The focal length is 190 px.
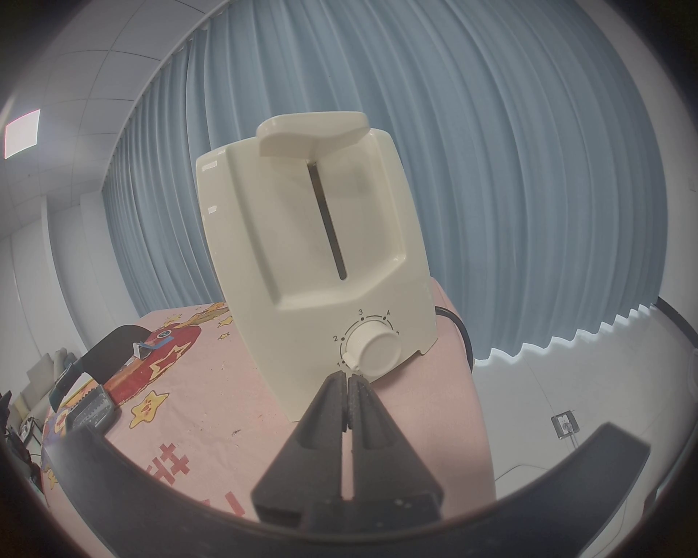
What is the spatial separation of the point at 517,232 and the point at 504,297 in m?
0.303

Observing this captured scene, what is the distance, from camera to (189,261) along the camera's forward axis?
1.132 metres

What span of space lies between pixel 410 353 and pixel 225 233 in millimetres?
133

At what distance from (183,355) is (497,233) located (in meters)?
0.991

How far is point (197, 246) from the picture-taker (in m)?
1.038

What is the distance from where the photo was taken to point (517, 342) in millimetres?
760

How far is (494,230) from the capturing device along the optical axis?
0.627 m

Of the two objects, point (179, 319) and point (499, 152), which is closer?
point (179, 319)

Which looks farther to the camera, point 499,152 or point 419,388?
point 499,152

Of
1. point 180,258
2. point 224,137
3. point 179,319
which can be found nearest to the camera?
point 179,319

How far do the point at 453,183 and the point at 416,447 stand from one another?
30.76 inches

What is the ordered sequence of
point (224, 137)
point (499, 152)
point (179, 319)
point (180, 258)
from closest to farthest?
1. point (179, 319)
2. point (499, 152)
3. point (224, 137)
4. point (180, 258)

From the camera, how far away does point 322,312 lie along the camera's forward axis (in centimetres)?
9.7

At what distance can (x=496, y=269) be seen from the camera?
2.229 feet

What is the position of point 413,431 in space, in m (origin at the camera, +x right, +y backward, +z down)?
(0.035, -0.082, 0.083)

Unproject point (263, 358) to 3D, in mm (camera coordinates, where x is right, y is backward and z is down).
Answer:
(-45, -90, 42)

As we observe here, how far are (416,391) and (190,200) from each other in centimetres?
144.3

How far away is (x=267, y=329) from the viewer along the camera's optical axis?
0.290ft

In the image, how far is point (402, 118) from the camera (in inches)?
22.35

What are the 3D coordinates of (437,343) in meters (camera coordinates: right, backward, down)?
(0.071, -0.140, 0.053)

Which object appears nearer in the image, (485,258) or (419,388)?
(419,388)

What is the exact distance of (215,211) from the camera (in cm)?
7.2

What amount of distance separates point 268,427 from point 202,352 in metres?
0.188
